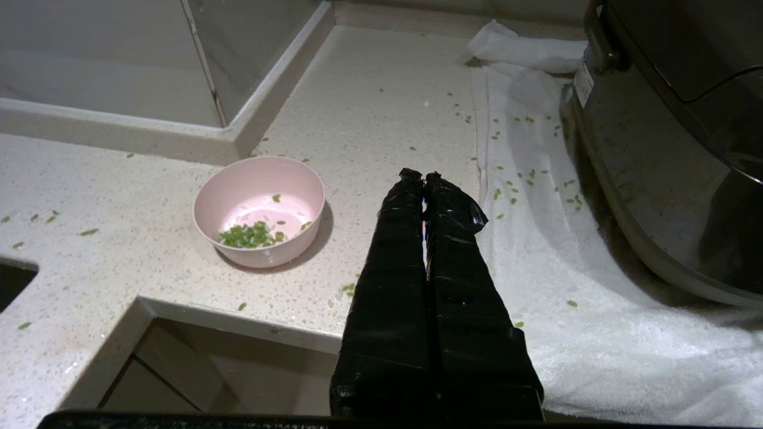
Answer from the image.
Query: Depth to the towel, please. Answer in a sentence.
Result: From the lens, the towel is about 311 millimeters away.
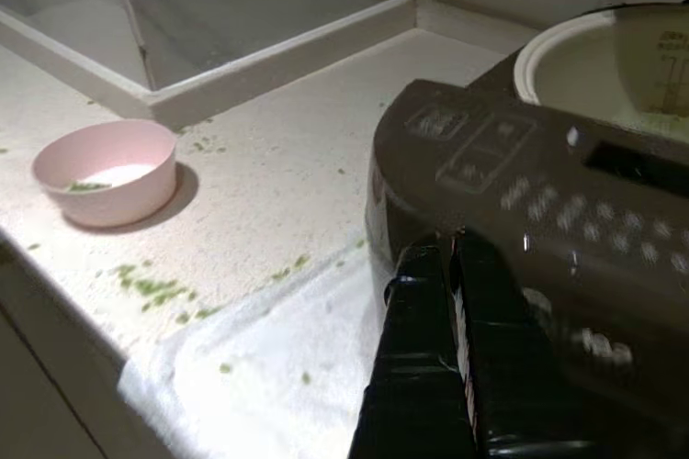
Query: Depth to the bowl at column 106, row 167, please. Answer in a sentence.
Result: From the lens, the bowl at column 106, row 167 is about 562 millimeters away.
